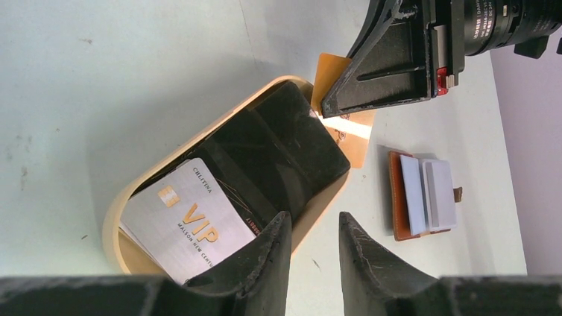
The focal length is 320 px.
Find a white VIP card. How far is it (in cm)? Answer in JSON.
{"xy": [186, 223], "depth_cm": 19.2}
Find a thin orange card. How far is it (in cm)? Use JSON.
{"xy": [333, 71], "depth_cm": 24.4}
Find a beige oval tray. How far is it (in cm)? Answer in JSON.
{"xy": [112, 216], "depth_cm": 16.2}
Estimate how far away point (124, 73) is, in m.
0.205
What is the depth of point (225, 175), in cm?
21.1
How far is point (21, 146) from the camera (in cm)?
16.6
